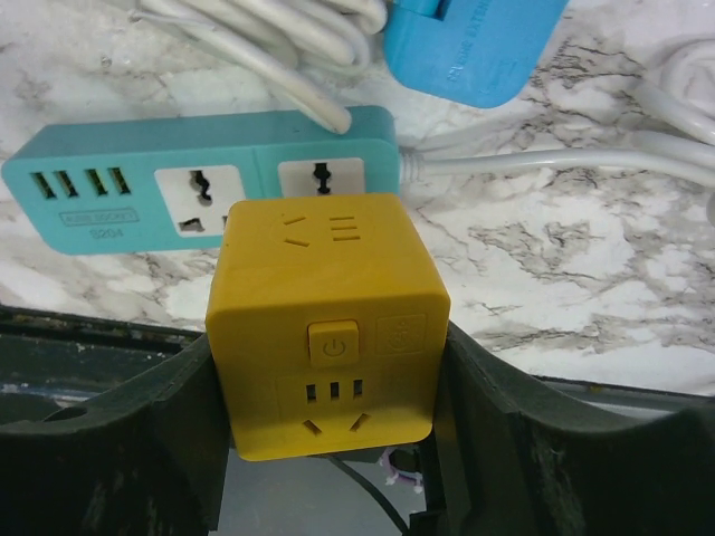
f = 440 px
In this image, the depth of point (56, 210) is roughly 7 in.
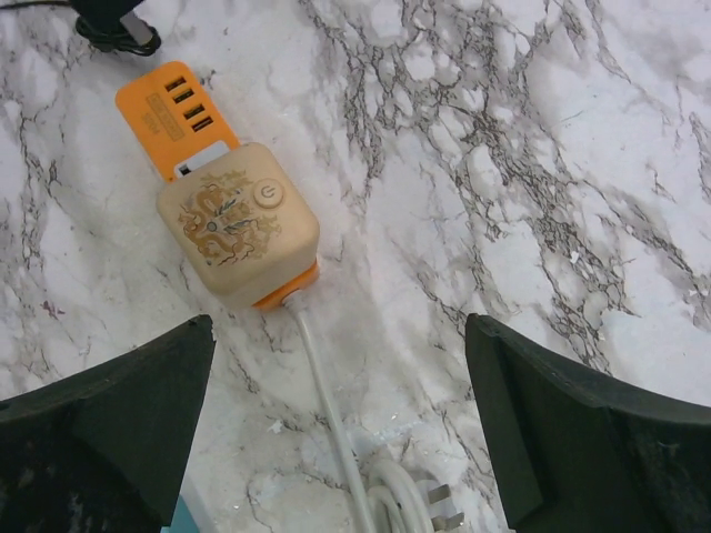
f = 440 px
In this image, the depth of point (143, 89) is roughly 10 in.
